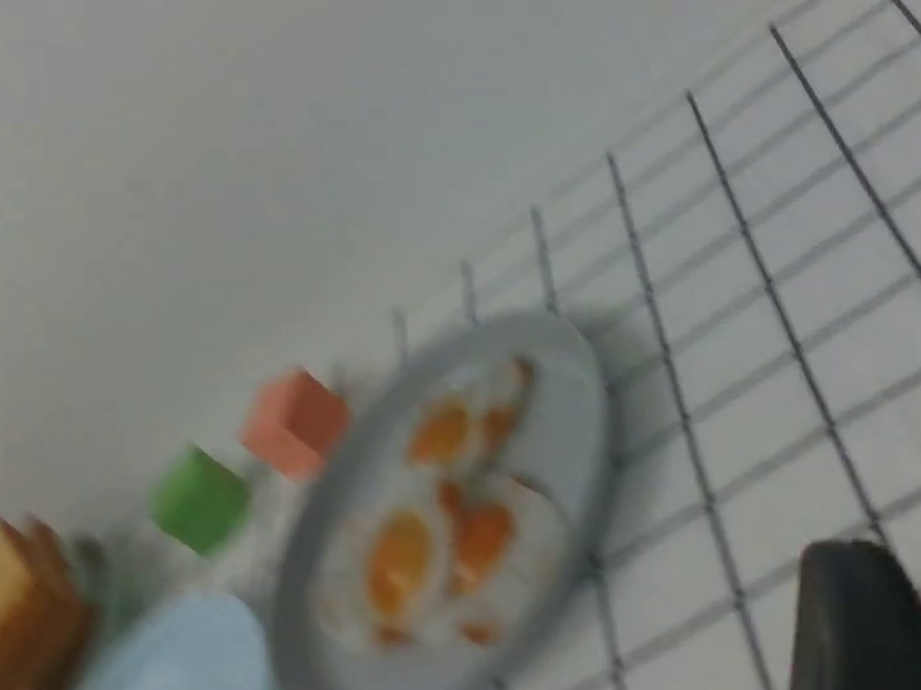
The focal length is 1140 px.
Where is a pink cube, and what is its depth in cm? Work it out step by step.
Location: (300, 414)
Opposite edges: (267, 462), (320, 384)
Size in pixels = sqrt((320 - 267)^2 + (462 - 384)^2) = 94 px
Real size ≈ 4.9 cm
Distance = focal length * real size / size in pixels = 1140 * 4.9 / 94 = 59.4 cm
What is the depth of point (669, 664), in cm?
35.4
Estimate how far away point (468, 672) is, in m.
0.396
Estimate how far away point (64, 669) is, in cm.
59.4
